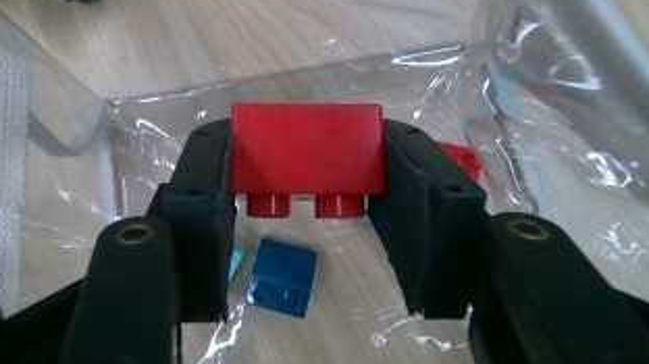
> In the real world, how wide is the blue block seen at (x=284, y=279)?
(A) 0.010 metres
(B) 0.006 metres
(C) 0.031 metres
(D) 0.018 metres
C
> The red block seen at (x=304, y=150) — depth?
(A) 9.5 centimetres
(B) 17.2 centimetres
A
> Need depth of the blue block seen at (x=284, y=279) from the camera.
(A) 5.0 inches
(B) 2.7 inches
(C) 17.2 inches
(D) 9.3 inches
D
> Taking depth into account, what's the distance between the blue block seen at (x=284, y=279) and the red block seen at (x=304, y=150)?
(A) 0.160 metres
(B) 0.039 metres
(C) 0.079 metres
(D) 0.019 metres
A
